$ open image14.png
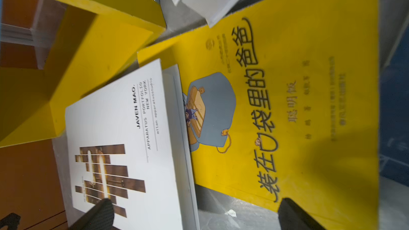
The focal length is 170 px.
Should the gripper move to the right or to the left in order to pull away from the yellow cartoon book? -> left
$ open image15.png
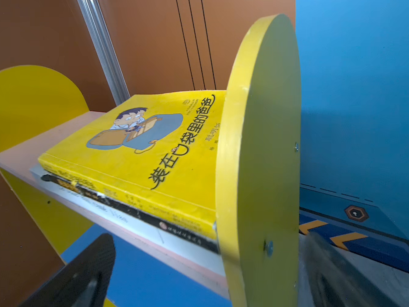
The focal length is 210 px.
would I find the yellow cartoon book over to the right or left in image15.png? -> left
